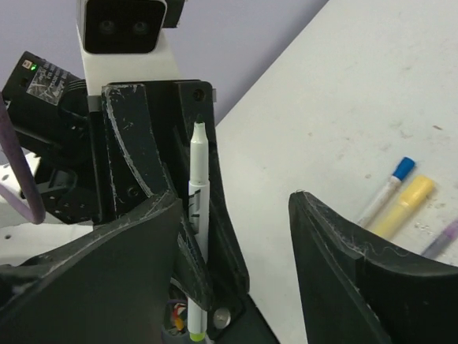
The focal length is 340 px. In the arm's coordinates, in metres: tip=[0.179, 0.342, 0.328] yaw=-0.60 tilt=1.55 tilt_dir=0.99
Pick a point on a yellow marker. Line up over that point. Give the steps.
Yellow marker: at (413, 196)
Where the gripper would land: (417, 327)
Offset right in the picture ≈ 0.041 m
Offset up in the picture ≈ 0.138 m
Picture right, in the arm's axes = (cos(yaw), sin(yaw)) = (cos(-0.60), sin(-0.60)) = (0.825, -0.565)
Picture up, in the arm's axes = (-sin(yaw), cos(yaw)) = (0.565, 0.825)
Move = offset right × picture right + offset up × picture up = 0.041 × (0.825, -0.565) + 0.138 × (0.565, 0.825) = (0.112, 0.091) m
New position = tip + move = (0.179, 0.342) + (0.112, 0.091) = (0.291, 0.433) m
Length of the move = √(0.112² + 0.091²) = 0.144 m
Already lined up (within 0.02 m)? 0.144 ≥ 0.02, so no
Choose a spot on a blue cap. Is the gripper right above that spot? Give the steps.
Blue cap: at (406, 164)
Where the gripper would land: (417, 327)
Offset right in the picture ≈ 0.045 m (measured in the arm's xy plane; from this camera angle, the point appears left of the landing spot)
Offset up in the picture ≈ 0.185 m
Picture right, in the arm's axes = (cos(yaw), sin(yaw)) = (cos(-0.60), sin(-0.60)) = (0.825, -0.565)
Picture up, in the arm's axes = (-sin(yaw), cos(yaw)) = (0.565, 0.825)
Move = offset right × picture right + offset up × picture up = 0.045 × (0.825, -0.565) + 0.185 × (0.565, 0.825) = (0.142, 0.127) m
New position = tip + move = (0.179, 0.342) + (0.142, 0.127) = (0.321, 0.469) m
Length of the move = √(0.142² + 0.127²) = 0.191 m
Lined up (within 0.02 m)? 0.191 ≥ 0.02, so no
